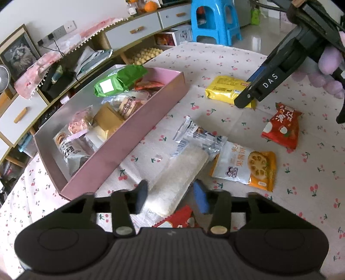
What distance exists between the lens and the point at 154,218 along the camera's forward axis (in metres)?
0.16

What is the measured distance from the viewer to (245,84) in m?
0.22

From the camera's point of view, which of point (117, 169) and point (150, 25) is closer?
point (117, 169)

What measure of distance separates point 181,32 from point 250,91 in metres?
1.36

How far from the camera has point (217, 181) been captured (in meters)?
0.17

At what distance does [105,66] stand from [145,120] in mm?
971

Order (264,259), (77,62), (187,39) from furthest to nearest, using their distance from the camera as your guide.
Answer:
(187,39)
(77,62)
(264,259)

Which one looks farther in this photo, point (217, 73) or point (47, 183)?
point (217, 73)

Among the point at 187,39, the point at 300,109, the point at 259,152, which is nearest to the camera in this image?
the point at 259,152

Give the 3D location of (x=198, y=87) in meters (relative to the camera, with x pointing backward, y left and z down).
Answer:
(-0.278, -0.050, -0.109)

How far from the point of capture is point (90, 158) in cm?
16.6

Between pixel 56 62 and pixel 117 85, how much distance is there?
0.84m

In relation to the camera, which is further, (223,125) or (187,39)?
(187,39)

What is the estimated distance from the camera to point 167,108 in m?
0.25

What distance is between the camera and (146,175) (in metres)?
0.19

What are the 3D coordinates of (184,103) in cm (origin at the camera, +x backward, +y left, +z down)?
(-26.0, -2.3, -7.2)

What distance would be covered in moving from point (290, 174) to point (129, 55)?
140.8cm

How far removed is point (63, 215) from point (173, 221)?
0.10 meters

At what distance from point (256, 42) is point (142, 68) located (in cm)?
146.7

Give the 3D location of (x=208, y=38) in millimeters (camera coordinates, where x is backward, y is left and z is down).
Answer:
(-1209, -341, -994)

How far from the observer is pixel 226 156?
0.569 feet

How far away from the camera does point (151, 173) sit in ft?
0.63

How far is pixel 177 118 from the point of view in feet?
0.79
